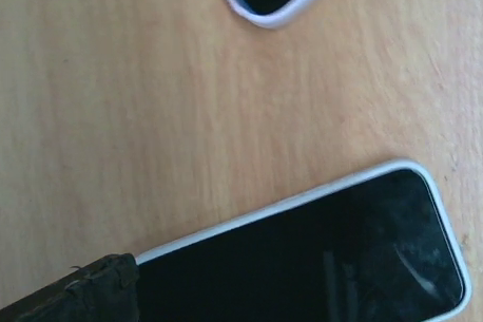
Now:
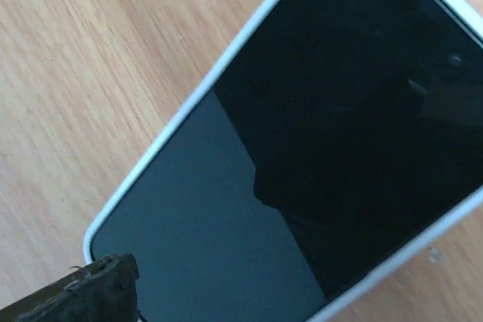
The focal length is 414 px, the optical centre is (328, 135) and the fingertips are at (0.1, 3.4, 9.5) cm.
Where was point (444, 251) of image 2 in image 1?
out of view
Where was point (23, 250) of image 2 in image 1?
[32, 247]
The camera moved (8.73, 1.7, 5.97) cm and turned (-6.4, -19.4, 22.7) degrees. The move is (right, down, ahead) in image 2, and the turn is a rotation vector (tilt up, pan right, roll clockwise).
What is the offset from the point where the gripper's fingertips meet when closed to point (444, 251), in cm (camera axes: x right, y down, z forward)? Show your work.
Same point in image 1: out of view, so can't triangulate
Depth by eye ≈ 12.1 cm
Right of the camera = (x - centre x) × depth / focal length = (444 - 328) × 12.1 / 414 = 3.4 cm
Down from the camera = (y - centre y) × depth / focal length = (251 - 135) × 12.1 / 414 = 3.4 cm
From the fingertips = (right, down, depth) - fingertips = (3.4, 3.4, 12.1) - (0.1, 3.4, 9.5) = (3.3, 0.0, 2.6) cm
Is that point where the fingertips would close? no
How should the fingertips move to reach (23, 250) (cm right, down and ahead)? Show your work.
Same point in image 1: (32, 247)
Lens distortion: small
With the camera's turn undone = (32, 247) rotated by (6.4, 19.4, -22.7) degrees = (255, 250)
Shift in x = 255 - 23 = 232 px
Pixels from centre = 255 - 328 = -73 px
Depth = (focal length × move right - pixels from centre × move ahead) / shift = (414 × 8.73 - (-73) × 5.97) / 232 = (3614.22 - (-435.81)) / 232 = 4050.03 / 232 = 17.5 cm
Right of the camera ≈ -13.1 cm
Down from the camera ≈ 4.9 cm
From the fingertips = (right, down, depth) - fingertips = (-13.1, 4.9, 17.5) - (0.1, 3.4, 9.5) = (-13.2, 1.5, 8.0) cm
Is that point where the fingertips would close? no
